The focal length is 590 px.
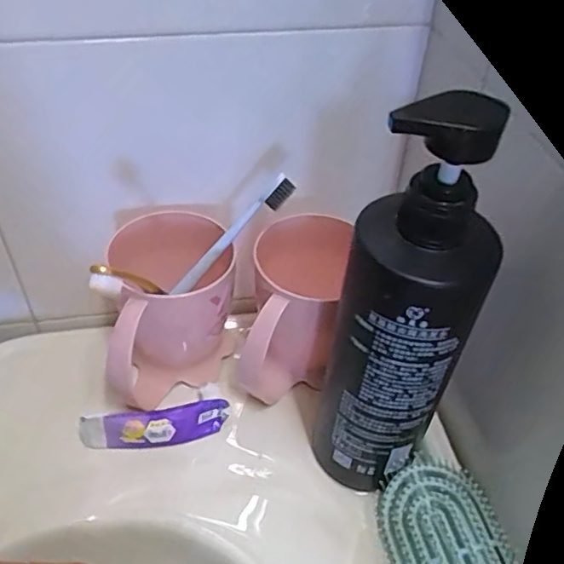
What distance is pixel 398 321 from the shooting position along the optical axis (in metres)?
0.298

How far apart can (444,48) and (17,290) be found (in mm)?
380

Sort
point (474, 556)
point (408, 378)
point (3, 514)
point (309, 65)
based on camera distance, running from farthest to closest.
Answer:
1. point (309, 65)
2. point (3, 514)
3. point (474, 556)
4. point (408, 378)

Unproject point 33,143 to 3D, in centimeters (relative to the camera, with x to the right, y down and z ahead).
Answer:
(-20.4, -11.4, 48.6)

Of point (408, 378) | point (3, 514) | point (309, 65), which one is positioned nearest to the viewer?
point (408, 378)

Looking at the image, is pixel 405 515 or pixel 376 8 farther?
pixel 405 515

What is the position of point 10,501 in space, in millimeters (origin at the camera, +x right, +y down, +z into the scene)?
(-186, 151, 407)

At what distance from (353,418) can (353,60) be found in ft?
0.861

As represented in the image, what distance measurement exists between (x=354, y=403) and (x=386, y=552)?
112mm

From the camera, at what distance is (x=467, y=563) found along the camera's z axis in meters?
0.365

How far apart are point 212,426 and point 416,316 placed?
0.711ft

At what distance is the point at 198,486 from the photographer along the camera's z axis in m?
0.429

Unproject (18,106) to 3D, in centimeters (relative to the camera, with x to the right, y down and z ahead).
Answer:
(-20.0, -13.3, 45.0)

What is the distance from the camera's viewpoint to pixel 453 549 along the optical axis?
1.219ft

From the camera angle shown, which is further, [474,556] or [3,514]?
[3,514]

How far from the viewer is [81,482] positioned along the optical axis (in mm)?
422

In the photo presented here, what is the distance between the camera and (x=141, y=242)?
473mm

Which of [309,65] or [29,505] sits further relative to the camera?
[309,65]

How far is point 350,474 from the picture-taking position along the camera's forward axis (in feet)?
1.387

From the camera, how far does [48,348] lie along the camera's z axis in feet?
1.646

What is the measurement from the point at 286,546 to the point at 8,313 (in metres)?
0.299

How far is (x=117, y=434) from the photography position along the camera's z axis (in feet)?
1.399

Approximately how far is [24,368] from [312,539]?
26.7 cm
